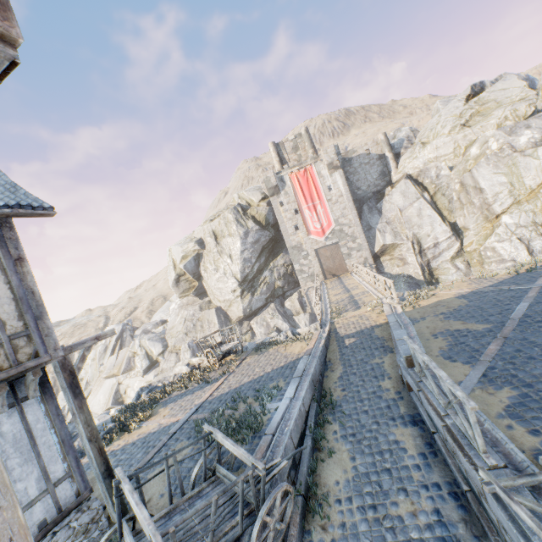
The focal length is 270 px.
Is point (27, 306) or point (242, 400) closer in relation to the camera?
point (27, 306)

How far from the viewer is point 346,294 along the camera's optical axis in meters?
20.9

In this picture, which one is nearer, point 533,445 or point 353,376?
point 533,445

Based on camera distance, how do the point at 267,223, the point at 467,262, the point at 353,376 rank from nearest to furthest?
the point at 353,376
the point at 467,262
the point at 267,223

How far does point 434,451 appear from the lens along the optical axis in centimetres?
679

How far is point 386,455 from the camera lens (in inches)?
281

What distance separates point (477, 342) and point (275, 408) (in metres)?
6.45

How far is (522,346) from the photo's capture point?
23.8ft

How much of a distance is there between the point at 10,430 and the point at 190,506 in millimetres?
3640

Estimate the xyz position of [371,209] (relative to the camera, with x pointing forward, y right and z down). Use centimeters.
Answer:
(3356, 1243, -760)

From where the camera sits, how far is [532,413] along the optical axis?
5.16m

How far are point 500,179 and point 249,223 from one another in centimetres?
2532

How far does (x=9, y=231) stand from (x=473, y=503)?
1068 cm

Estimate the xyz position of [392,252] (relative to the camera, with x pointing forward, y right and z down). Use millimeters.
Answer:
(31281, 14028, -2102)

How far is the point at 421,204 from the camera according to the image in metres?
29.4

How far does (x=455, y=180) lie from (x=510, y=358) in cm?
2712

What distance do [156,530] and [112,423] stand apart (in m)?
9.65

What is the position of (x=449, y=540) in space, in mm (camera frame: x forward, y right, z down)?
(5176, 3405, 5152)

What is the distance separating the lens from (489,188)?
23.7 m

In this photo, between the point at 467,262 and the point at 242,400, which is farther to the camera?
the point at 467,262

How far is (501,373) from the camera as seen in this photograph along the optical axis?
6.54m

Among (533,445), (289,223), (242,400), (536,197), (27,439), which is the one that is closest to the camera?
(533,445)

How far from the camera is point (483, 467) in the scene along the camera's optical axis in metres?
4.35
